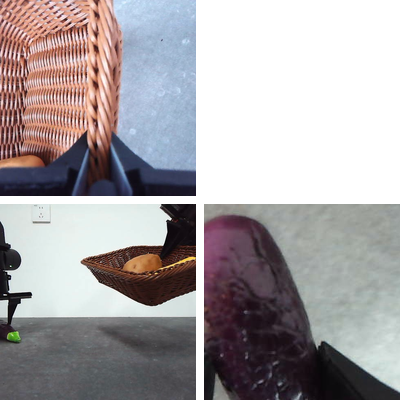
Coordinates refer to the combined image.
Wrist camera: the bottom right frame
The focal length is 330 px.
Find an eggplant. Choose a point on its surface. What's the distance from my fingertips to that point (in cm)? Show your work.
Where the fingertips would meet: pixel (267, 353), depth ≈ 13.3 cm
Eggplant: pixel (252, 343), depth ≈ 10.8 cm
Forward = object depth - fingertip depth = 10.8 - 13.3 = -2.5 cm
Right of the fingertips ≈ -0.5 cm
Down from the fingertips ≈ -0.8 cm
Total distance = √(forward² + right² + down²) = √((-2.5)² + (-0.5)² + (-0.8)²) = 2.7 cm
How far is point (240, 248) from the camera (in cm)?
10.6
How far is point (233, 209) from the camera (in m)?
0.145
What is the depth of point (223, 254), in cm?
10.5
